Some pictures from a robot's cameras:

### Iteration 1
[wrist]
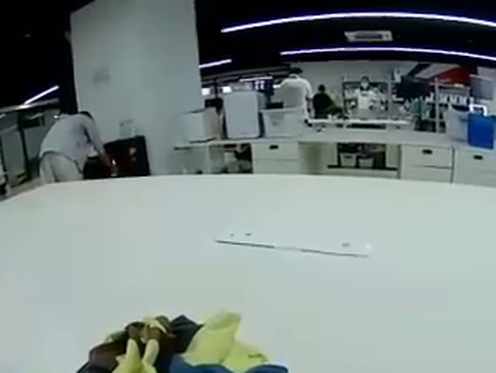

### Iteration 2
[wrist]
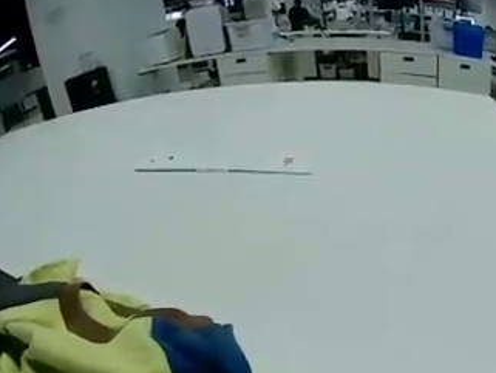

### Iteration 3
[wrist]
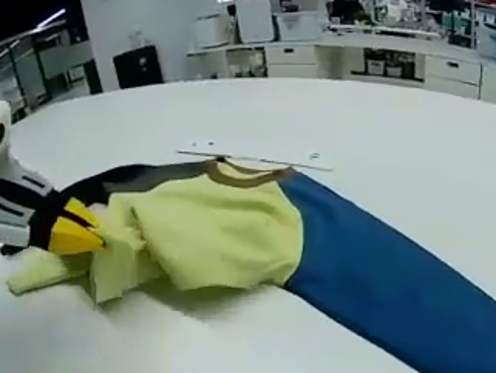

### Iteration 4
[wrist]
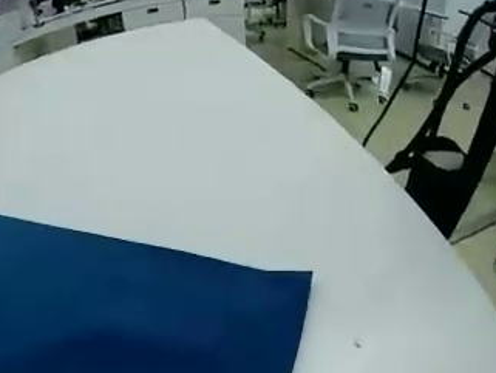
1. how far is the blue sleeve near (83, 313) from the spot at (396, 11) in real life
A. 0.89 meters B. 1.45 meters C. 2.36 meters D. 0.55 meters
C. 2.36 meters
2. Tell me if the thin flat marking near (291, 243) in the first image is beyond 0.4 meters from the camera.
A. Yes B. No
A. Yes
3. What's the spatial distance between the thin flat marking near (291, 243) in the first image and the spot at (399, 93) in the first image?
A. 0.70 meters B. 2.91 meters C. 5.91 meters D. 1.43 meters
C. 5.91 meters
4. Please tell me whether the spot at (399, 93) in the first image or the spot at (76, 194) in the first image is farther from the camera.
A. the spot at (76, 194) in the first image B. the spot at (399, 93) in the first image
B. the spot at (399, 93) in the first image
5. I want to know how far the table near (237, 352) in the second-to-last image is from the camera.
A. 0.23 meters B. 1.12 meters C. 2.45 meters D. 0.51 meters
A. 0.23 meters
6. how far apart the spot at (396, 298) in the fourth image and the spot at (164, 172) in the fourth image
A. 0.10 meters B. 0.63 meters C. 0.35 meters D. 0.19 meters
D. 0.19 meters
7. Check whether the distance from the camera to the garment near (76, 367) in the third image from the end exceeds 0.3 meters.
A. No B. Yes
A. No
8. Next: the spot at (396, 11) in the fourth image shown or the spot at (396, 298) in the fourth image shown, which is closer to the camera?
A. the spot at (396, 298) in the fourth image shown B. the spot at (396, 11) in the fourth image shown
A. the spot at (396, 298) in the fourth image shown
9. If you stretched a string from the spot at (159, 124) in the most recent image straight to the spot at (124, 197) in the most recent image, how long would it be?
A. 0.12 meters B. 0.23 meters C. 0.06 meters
A. 0.12 meters
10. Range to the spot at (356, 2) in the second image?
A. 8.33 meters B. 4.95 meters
B. 4.95 meters
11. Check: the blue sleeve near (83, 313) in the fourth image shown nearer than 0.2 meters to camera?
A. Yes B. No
A. Yes
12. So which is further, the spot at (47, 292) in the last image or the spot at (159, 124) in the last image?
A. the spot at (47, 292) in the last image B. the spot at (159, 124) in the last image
B. the spot at (159, 124) in the last image
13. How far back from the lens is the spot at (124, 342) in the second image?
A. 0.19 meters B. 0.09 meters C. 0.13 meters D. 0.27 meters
C. 0.13 meters
